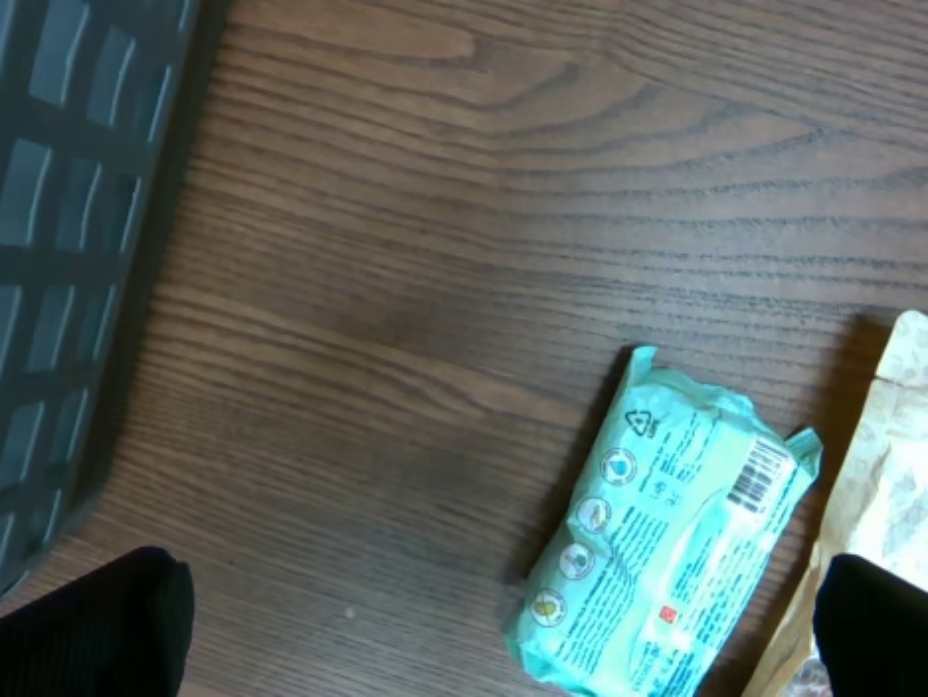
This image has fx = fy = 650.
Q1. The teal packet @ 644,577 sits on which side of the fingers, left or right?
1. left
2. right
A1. 2

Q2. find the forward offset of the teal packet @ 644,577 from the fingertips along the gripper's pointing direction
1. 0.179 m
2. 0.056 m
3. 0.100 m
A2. 3

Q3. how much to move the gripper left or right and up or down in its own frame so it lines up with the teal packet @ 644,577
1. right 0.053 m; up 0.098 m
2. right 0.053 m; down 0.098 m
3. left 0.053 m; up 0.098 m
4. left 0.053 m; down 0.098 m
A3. 2

